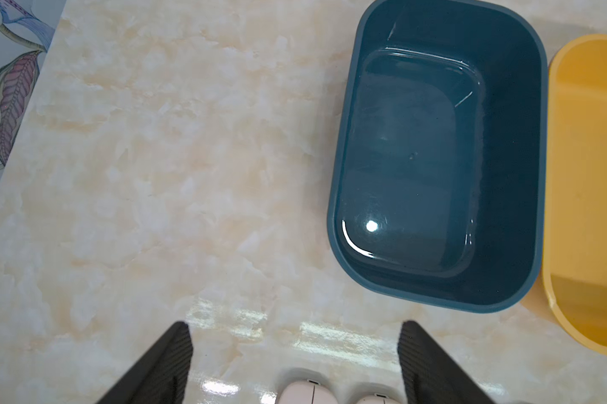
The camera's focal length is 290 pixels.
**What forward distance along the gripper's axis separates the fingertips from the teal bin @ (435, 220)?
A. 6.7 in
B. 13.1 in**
A. 6.7 in

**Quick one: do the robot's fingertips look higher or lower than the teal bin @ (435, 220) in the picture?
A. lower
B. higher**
A. lower

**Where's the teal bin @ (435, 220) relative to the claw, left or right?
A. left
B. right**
B. right

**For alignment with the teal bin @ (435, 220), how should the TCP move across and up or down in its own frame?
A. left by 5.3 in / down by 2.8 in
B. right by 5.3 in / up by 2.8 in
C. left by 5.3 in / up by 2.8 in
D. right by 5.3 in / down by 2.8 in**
D. right by 5.3 in / down by 2.8 in

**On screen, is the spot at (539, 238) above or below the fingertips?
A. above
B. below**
A. above

